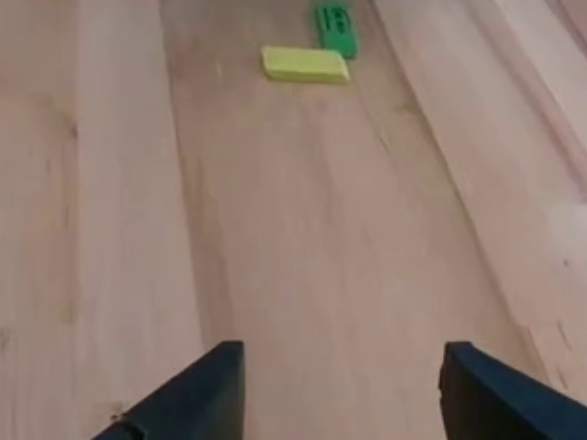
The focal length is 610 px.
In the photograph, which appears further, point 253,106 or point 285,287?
point 253,106

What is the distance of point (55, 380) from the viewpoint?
0.22 meters

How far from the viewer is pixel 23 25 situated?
33.5 centimetres

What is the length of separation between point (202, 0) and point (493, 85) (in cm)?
18.3

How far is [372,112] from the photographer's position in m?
0.34

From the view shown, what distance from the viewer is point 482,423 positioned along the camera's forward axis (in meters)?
0.09

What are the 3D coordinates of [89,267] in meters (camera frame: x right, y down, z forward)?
(-0.083, 0.019, 0.249)

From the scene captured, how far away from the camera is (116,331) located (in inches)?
9.16

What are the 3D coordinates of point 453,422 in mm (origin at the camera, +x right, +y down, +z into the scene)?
(26, 33, 97)

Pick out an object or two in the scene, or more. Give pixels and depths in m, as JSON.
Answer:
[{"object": "green eraser", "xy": [335, 23], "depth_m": 0.376}]

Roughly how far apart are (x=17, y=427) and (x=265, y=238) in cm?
12.4

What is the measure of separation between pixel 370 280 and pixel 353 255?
0.01m

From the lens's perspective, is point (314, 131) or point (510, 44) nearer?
point (314, 131)

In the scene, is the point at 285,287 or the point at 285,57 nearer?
the point at 285,287

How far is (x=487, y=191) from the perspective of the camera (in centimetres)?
31.9

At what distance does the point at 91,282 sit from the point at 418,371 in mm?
137

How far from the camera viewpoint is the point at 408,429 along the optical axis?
0.752 feet

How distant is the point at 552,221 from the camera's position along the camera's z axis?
31.3 cm
